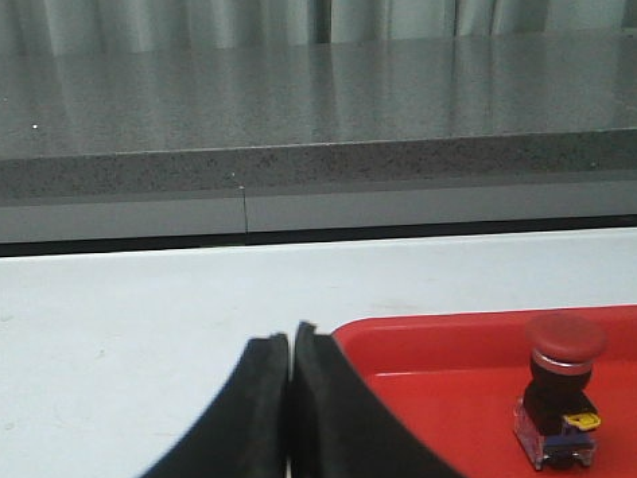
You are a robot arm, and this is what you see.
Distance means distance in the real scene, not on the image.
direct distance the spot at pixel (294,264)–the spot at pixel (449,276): 5.3 inches
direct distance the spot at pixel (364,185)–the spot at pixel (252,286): 5.6 inches
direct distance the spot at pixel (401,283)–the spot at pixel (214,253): 6.9 inches
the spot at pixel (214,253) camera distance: 24.1 inches
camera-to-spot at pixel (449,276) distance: 22.2 inches
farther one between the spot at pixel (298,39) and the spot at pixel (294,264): the spot at pixel (298,39)
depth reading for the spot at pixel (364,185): 24.1 inches
